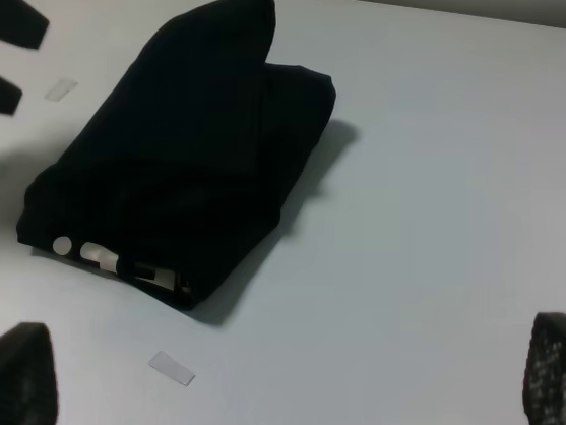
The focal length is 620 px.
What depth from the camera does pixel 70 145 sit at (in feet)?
1.561

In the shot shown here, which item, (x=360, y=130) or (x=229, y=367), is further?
(x=360, y=130)

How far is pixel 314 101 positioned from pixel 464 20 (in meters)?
0.257

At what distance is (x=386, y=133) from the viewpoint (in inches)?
21.47

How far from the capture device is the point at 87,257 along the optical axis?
431mm

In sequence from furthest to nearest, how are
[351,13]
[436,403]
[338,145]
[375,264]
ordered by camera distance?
1. [351,13]
2. [338,145]
3. [375,264]
4. [436,403]

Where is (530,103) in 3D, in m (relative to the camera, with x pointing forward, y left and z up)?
(0.576, -0.228, 0.100)

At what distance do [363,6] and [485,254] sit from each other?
1.089 ft

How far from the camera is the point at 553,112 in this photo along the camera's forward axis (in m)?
0.569

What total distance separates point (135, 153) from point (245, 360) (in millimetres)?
170

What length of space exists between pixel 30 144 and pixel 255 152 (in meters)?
0.202

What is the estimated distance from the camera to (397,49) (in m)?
0.624

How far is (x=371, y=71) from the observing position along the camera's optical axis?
60.1 centimetres

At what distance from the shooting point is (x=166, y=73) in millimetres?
471

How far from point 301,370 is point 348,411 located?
0.038m

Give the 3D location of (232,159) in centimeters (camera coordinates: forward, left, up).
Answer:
(46.1, 3.8, 4.0)

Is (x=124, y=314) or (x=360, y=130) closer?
(x=124, y=314)

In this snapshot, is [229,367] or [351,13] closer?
[229,367]

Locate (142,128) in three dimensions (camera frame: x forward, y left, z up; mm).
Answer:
(463, 105, 63)

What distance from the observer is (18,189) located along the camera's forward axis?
19.35 inches

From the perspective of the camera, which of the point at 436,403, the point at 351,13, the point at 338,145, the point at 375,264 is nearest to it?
the point at 436,403

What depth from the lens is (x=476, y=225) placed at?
0.483 metres

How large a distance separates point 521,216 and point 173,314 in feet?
0.912
